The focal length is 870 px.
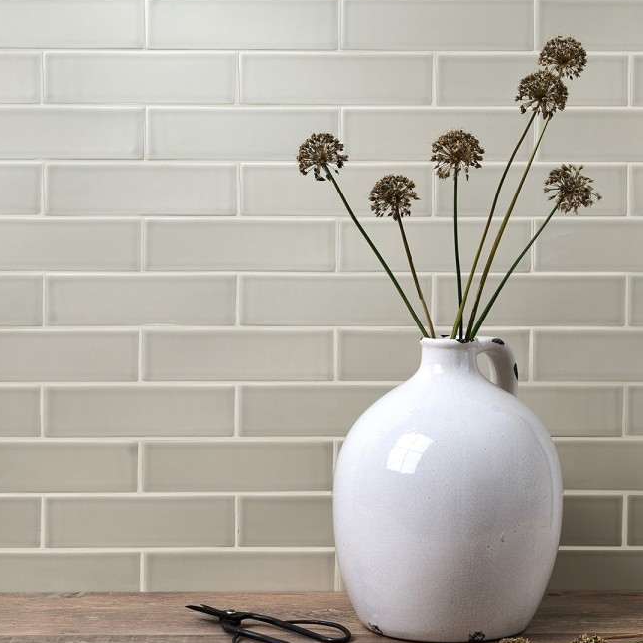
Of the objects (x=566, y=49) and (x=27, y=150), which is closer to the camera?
(x=566, y=49)

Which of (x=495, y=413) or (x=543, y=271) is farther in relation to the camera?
(x=543, y=271)

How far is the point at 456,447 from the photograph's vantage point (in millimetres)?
962

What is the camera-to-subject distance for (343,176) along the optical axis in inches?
49.5

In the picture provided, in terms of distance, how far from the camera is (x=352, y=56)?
4.11 feet

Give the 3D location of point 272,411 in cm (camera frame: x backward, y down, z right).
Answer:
(-126, 13, -7)

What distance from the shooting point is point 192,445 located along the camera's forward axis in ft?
4.13

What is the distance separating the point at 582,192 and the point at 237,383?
1.80ft

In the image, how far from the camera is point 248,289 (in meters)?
1.26

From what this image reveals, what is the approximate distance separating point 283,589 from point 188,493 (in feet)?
0.64

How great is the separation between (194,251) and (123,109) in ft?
0.75

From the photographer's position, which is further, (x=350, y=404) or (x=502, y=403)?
(x=350, y=404)

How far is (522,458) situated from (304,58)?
653 mm

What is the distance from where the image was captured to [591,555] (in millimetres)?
1271

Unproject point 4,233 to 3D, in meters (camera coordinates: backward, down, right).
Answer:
(-1.25, -0.13, -0.46)

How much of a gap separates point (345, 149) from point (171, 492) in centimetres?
56

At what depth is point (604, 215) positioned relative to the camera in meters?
1.26

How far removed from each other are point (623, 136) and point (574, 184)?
0.31 m

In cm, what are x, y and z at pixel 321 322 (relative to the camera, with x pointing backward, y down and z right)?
(-126, 0, 0)

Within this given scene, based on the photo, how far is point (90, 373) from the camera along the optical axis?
1258 mm

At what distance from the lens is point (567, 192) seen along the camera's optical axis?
3.32 ft
